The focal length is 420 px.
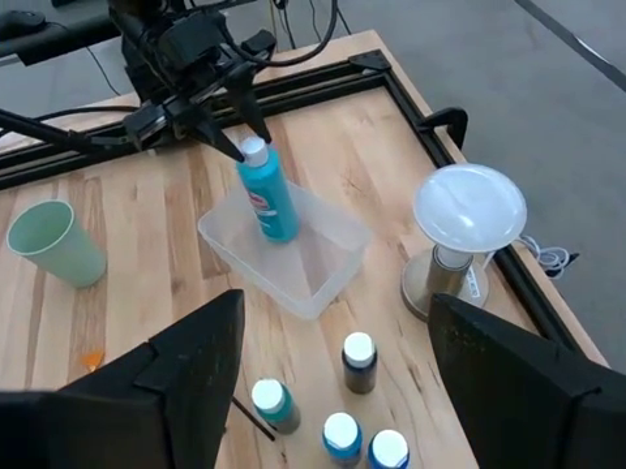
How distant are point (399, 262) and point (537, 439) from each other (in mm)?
479

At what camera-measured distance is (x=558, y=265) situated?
0.549 metres

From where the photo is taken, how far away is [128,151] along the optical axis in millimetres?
717

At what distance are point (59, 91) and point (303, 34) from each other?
1.397m

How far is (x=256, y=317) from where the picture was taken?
516 millimetres

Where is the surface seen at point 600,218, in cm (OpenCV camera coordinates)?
(104.7, -5.9, 156.1)

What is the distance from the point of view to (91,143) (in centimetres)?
68.7

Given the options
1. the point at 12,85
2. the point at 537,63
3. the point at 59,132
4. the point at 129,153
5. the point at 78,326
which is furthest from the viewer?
the point at 12,85

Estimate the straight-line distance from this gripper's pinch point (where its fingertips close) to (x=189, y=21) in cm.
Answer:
36.6

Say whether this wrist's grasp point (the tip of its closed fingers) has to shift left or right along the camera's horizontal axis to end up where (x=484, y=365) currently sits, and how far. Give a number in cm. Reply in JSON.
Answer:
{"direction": "right", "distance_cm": 2.5}

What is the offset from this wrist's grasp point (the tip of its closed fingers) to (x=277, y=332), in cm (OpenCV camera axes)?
(-5.0, 9.8, 39.1)

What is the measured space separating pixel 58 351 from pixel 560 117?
207.3 centimetres

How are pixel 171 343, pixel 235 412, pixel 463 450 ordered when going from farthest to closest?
pixel 235 412 > pixel 463 450 > pixel 171 343

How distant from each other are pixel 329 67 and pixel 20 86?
2.411 m

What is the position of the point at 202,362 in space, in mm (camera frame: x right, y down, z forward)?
(-20, 23, 74)

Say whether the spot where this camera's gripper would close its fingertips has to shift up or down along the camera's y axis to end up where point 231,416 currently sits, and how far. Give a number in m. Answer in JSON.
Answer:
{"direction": "down", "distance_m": 0.177}

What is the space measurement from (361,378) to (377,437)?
74 millimetres

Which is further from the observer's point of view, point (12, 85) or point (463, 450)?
point (12, 85)

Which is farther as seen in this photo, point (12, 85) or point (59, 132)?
point (12, 85)

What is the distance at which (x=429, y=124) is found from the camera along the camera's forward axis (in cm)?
64.5

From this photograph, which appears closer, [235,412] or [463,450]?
[463,450]

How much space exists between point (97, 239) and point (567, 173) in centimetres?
173.0

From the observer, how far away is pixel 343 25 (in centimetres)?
242.1

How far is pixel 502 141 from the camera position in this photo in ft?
6.029

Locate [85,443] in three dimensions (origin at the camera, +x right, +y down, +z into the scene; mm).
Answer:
(-22, 21, 41)

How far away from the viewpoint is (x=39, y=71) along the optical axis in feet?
8.024

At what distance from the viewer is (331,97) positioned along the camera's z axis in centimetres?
74.7
